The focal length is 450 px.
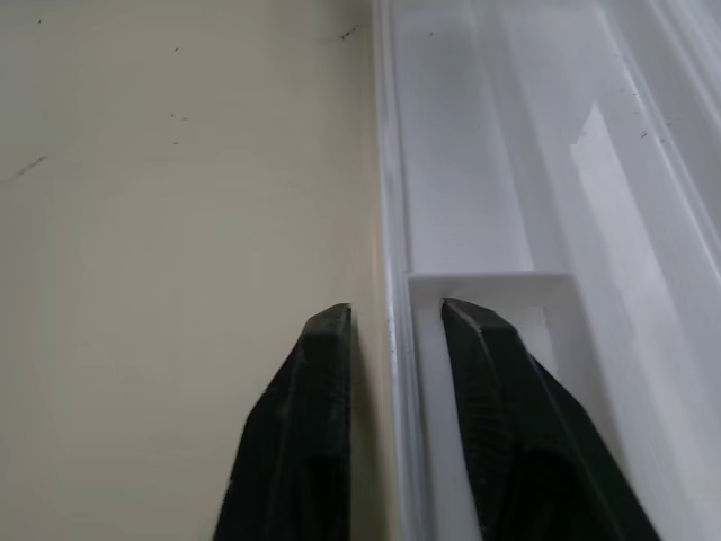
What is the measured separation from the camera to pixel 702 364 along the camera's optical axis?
0.10 m

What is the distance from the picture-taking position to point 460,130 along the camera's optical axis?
13.2cm

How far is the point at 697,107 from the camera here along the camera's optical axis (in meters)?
0.12

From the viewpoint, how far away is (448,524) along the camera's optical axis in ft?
0.26

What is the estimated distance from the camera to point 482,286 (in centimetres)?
10.4

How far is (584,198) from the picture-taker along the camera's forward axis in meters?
0.12

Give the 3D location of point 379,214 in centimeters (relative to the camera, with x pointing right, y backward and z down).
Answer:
(0.7, -11.7, -1.4)

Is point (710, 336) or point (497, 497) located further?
point (710, 336)

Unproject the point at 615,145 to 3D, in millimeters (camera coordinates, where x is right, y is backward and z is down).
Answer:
(76, -126, -35)

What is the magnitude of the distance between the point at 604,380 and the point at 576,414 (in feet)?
0.12

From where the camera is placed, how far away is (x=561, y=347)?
0.10 m

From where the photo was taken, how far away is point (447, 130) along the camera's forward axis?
13.2 centimetres

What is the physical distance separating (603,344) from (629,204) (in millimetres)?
44

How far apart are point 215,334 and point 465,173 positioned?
3.13 inches

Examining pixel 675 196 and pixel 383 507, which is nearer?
pixel 383 507

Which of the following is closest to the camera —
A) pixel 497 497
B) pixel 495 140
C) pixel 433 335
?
pixel 497 497

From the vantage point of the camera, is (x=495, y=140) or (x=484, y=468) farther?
(x=495, y=140)

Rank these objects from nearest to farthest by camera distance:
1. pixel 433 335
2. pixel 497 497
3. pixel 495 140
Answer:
1. pixel 497 497
2. pixel 433 335
3. pixel 495 140

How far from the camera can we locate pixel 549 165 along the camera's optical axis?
0.409 feet

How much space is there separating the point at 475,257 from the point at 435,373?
0.115ft

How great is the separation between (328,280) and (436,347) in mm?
32

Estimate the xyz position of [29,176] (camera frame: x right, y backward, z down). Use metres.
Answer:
(-0.095, -0.129, -0.027)

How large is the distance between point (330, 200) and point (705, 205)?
95 mm
